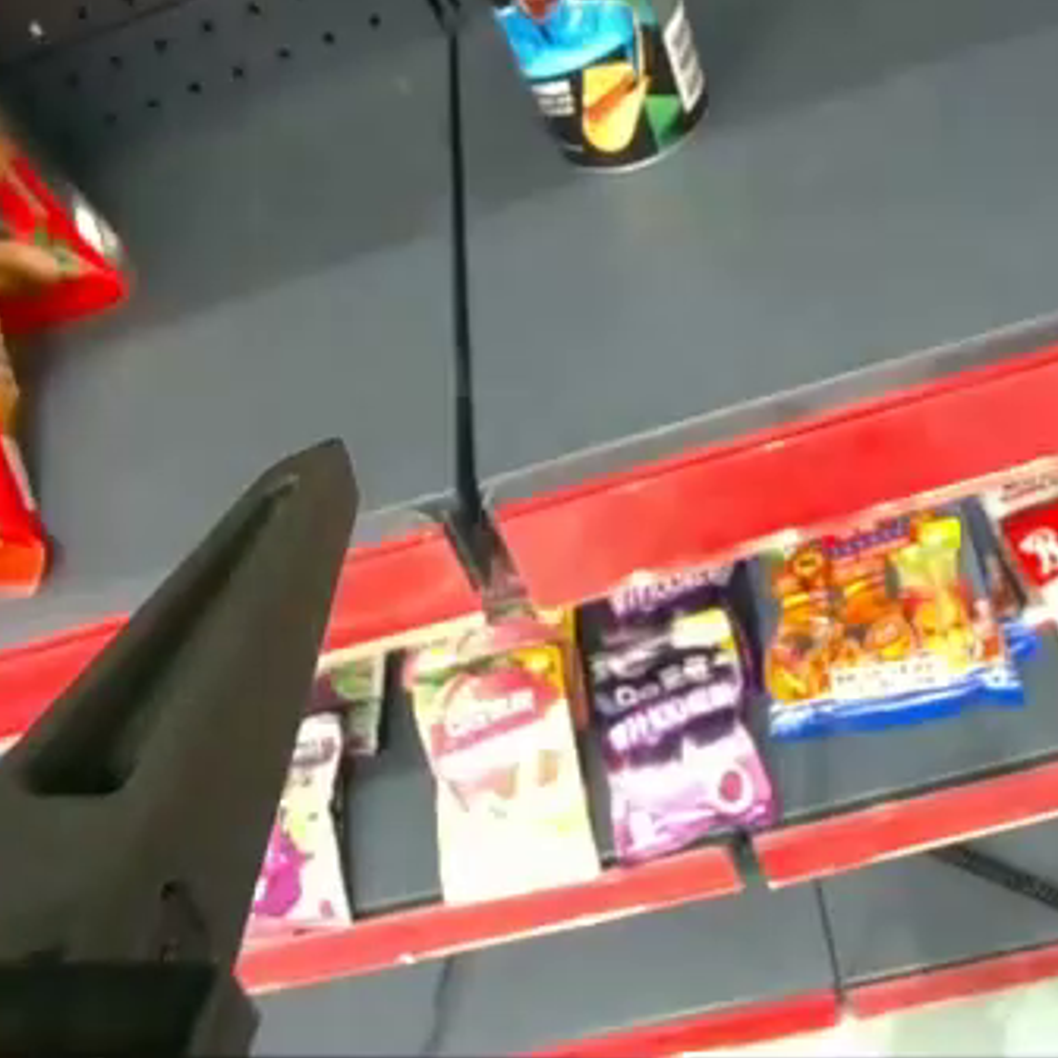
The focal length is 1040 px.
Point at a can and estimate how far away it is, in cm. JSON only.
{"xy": [590, 4], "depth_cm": 35.1}
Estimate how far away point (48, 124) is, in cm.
52.7
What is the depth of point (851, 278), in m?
0.336
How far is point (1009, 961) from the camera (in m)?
0.955
